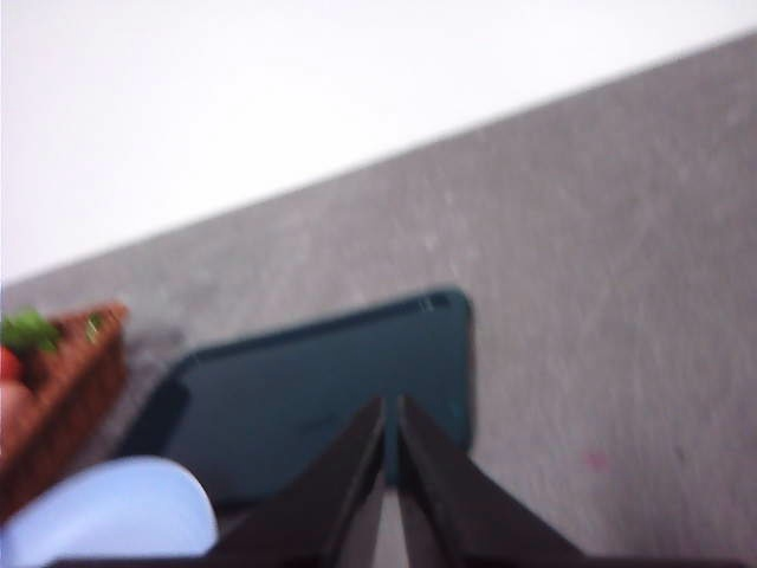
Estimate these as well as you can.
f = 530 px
(1) Would you say the wicker basket at column 75, row 381 is less than 30 centimetres from the gripper's fingertips?
Solution: no
